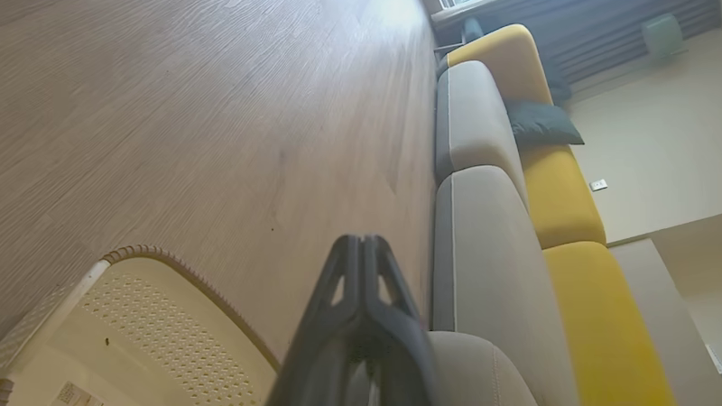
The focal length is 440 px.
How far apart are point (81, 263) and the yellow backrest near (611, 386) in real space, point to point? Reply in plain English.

The distance is about 167.5cm.

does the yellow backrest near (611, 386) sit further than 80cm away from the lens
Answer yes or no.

Yes.

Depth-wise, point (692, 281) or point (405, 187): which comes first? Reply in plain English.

That's point (405, 187).

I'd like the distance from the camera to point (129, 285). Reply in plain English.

Maybe 47.2cm.

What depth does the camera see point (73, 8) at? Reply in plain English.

Looks like 62.6cm.

